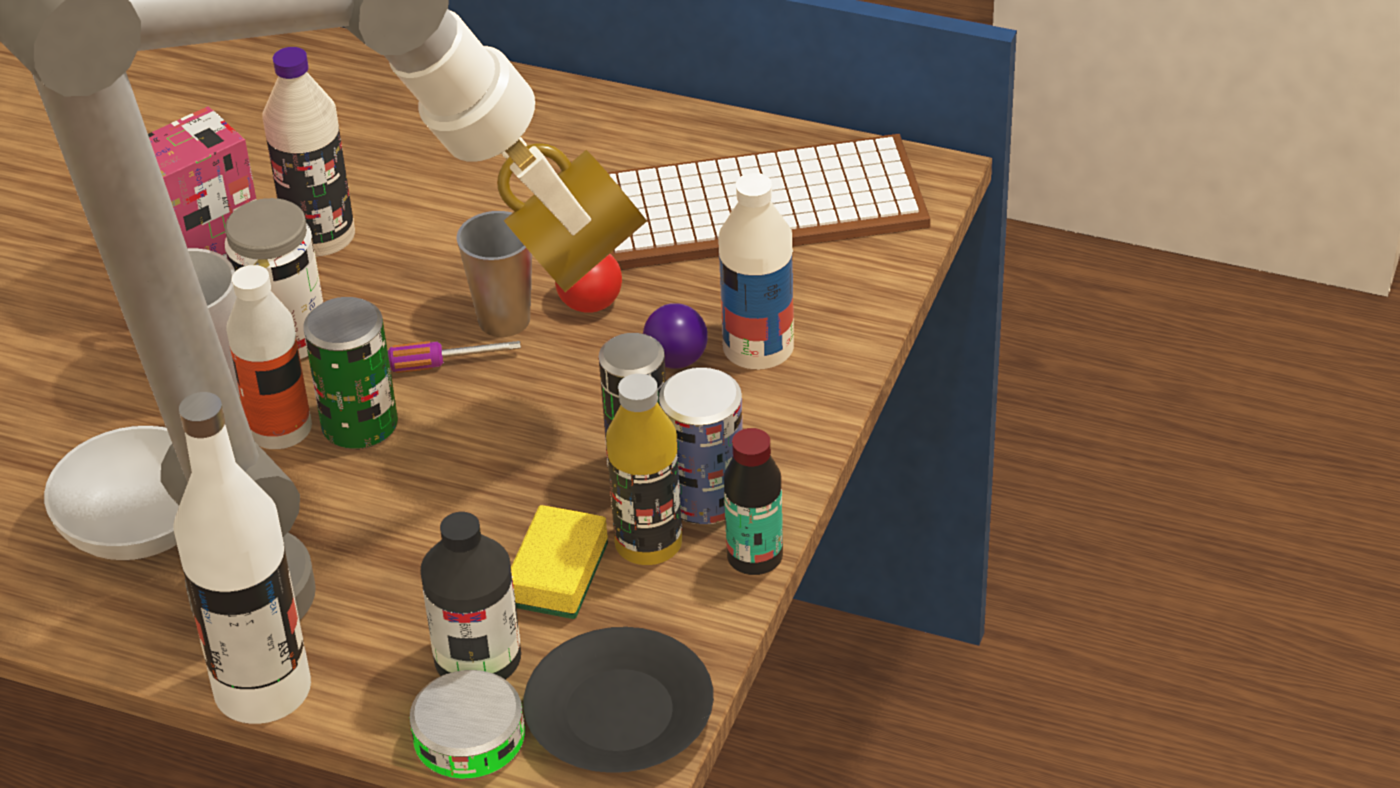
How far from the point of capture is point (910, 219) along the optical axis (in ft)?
8.165

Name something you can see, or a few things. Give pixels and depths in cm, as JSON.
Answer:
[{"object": "can", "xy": [467, 724], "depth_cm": 203.9}]

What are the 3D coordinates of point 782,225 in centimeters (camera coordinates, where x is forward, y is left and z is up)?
(228.9, -7.0, 14.2)

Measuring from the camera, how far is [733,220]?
7.490ft

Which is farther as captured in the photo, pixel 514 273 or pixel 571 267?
pixel 514 273

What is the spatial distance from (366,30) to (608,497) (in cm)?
51.0

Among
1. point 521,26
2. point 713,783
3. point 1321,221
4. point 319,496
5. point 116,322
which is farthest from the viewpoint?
point 1321,221

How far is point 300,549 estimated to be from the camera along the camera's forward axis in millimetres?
2178

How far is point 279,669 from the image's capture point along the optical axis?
6.766ft

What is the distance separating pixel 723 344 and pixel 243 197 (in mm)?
444

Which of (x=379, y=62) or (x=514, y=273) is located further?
(x=379, y=62)

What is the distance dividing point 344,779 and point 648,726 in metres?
0.959

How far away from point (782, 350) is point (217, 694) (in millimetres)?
587

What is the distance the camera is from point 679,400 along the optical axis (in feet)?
7.097

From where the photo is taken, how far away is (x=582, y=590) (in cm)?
216.4

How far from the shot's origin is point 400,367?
2367 mm

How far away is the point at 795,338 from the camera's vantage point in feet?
7.857

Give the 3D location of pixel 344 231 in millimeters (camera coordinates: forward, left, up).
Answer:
(2499, 328, 150)
